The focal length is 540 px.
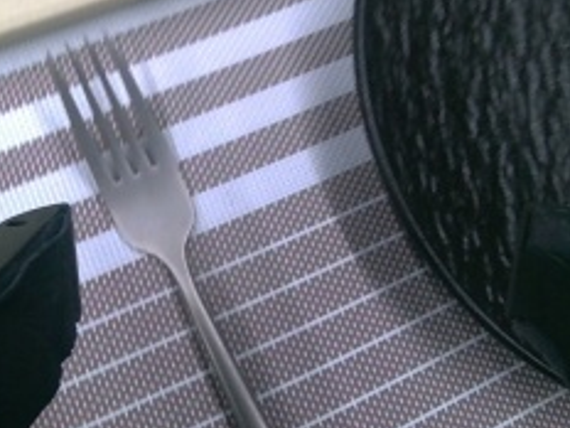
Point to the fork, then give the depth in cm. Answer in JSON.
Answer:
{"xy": [148, 225], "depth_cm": 15.5}

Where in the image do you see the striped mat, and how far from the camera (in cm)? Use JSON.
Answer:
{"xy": [303, 308], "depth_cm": 16.1}

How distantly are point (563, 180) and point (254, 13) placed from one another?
0.110 meters

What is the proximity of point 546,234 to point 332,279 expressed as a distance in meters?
0.081

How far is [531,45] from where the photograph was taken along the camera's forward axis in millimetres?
175

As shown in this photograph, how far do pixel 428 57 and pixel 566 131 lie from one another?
0.051 metres

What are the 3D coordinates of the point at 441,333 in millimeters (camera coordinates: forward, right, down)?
(166, 47, 36)

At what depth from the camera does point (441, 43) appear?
6.45 inches

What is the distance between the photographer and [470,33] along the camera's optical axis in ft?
0.553

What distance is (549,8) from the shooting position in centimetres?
17.8

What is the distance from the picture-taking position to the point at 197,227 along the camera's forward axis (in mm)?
159

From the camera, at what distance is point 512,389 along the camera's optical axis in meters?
0.167

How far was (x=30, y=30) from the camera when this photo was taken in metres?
0.155

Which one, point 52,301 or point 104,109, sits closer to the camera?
point 52,301

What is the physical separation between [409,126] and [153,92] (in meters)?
0.077

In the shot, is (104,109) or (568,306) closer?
(568,306)

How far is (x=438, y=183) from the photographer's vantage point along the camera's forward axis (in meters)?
0.154

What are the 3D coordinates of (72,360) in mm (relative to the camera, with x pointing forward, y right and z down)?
(149, -61, 42)
